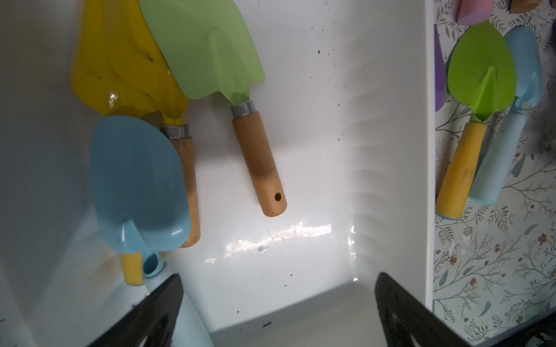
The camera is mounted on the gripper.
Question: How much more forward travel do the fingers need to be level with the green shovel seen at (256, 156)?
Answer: Approx. 72 millimeters

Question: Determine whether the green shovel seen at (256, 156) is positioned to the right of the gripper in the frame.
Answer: No

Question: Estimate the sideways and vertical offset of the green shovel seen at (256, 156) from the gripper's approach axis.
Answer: 16 millimeters left / 33 millimeters up

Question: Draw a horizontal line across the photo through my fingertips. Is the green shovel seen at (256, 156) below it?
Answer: No

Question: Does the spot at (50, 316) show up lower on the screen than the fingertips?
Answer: Yes

